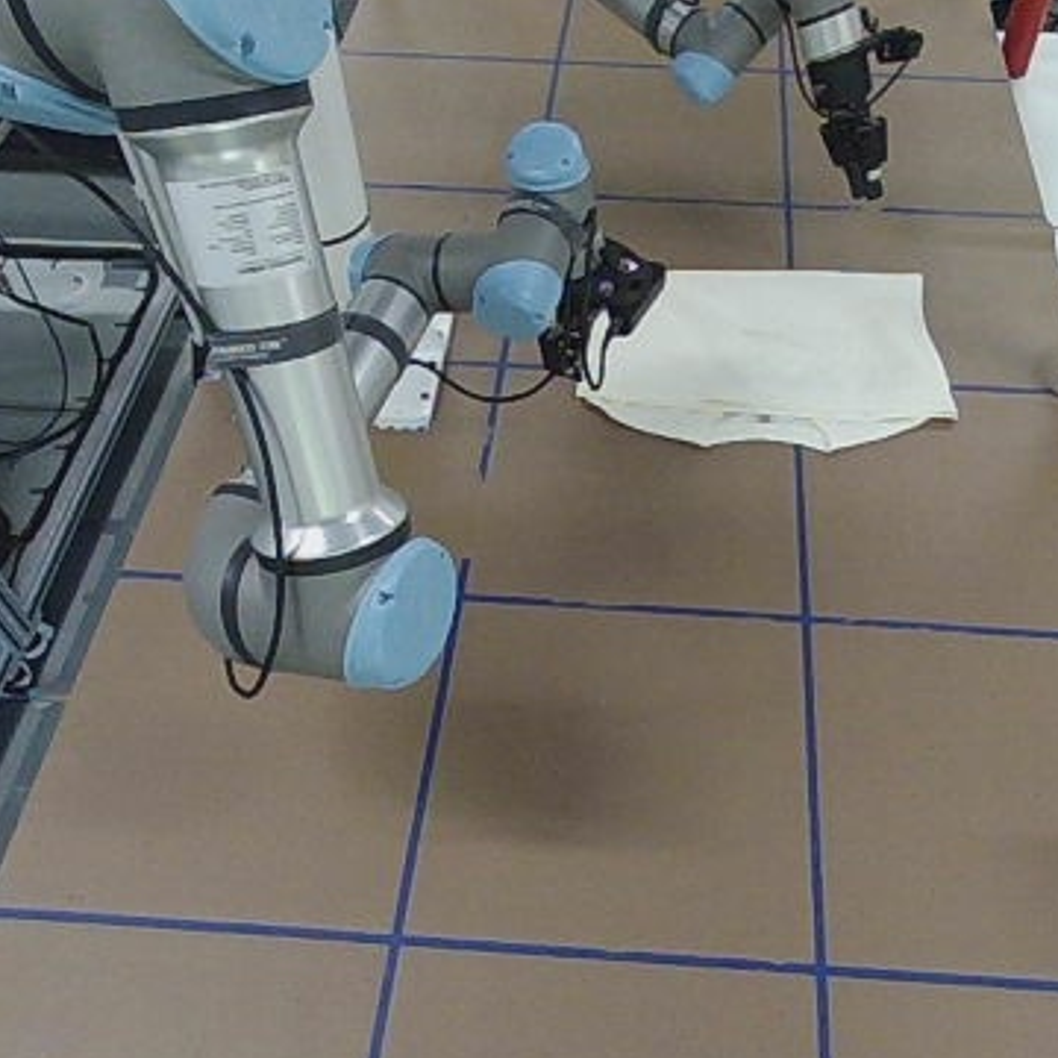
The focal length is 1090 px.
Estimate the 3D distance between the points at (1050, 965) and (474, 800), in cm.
57.3
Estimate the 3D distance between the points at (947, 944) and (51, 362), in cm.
241.2
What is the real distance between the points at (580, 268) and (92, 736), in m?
0.709
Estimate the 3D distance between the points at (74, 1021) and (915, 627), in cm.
93.9
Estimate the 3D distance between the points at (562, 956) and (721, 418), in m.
0.733
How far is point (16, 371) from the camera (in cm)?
252.2
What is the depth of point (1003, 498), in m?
1.348
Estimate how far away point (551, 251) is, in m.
1.001
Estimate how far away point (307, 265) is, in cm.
69.2
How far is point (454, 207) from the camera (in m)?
1.689
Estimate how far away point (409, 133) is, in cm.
180.2
